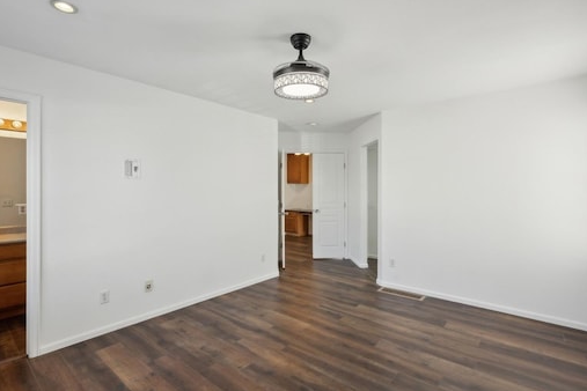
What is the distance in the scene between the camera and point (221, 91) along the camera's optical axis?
346cm

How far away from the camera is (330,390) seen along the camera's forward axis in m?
2.07

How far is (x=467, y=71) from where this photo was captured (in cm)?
281

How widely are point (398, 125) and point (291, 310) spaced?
9.22 ft

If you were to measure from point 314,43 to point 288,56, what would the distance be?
0.31 m

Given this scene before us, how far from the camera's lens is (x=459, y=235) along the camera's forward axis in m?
3.69

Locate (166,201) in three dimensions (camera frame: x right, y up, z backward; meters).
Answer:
(-1.45, -0.07, -3.43)

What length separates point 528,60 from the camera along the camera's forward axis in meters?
2.58

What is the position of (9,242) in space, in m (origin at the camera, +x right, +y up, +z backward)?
(-2.99, -0.50, -3.18)

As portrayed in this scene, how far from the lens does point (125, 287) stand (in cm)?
310

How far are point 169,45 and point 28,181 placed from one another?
1623 mm

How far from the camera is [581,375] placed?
2212mm

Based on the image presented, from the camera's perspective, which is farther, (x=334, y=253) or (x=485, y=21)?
(x=334, y=253)

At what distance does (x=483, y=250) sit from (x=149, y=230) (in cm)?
382

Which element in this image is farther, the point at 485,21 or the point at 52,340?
the point at 52,340

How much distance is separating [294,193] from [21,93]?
6.82 metres

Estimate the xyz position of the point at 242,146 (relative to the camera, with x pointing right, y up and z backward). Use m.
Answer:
(-0.73, 0.70, -4.32)

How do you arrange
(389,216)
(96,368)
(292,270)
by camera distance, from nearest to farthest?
1. (96,368)
2. (389,216)
3. (292,270)

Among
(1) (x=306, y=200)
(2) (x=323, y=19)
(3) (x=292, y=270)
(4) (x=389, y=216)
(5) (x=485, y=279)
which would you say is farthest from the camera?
(1) (x=306, y=200)

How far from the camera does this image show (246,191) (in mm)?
4384

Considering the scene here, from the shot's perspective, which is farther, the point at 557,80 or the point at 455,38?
the point at 557,80

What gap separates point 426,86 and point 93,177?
3.49 meters

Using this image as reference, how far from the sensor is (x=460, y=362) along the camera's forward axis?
240cm
